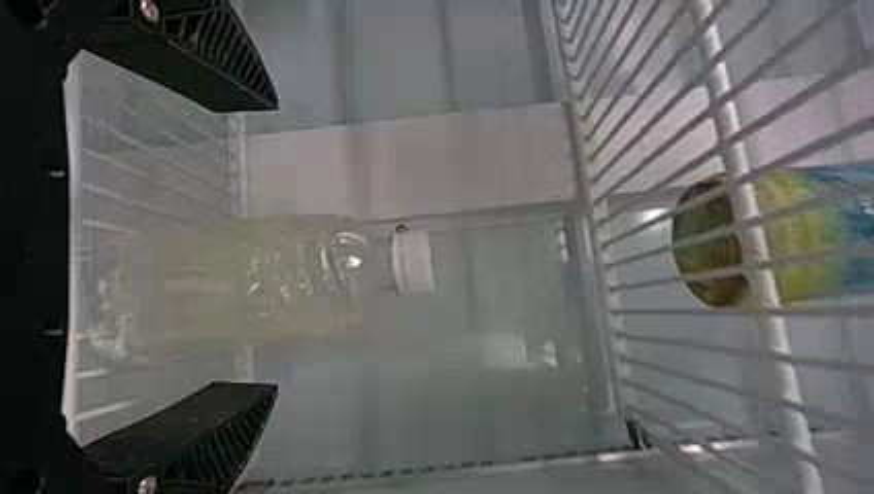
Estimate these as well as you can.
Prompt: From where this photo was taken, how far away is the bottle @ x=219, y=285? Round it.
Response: 8 in

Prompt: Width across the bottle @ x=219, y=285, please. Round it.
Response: 2 in

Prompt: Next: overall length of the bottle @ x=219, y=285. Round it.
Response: 6 in

